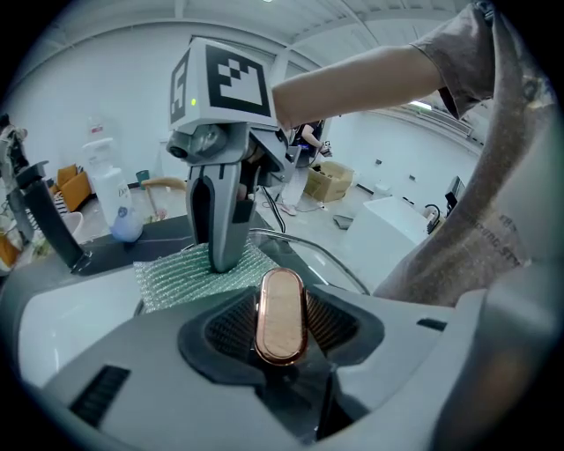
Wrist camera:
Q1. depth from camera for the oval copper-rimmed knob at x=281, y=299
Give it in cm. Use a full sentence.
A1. Looking through the camera, the oval copper-rimmed knob at x=281, y=299 is about 7.8 cm away.

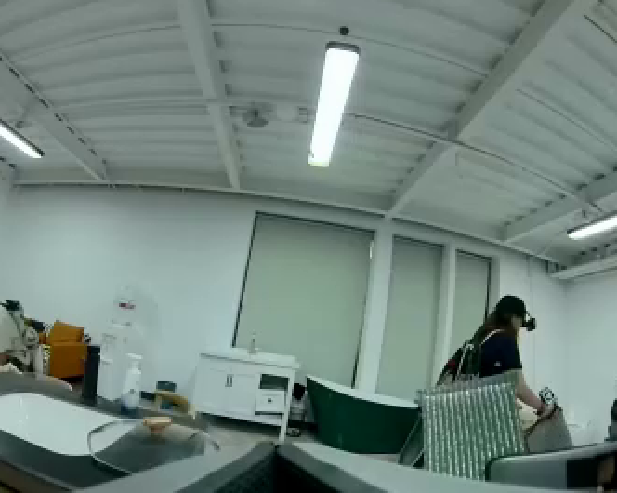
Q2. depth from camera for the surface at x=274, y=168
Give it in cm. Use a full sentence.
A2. Looking through the camera, the surface at x=274, y=168 is about 335.5 cm away.

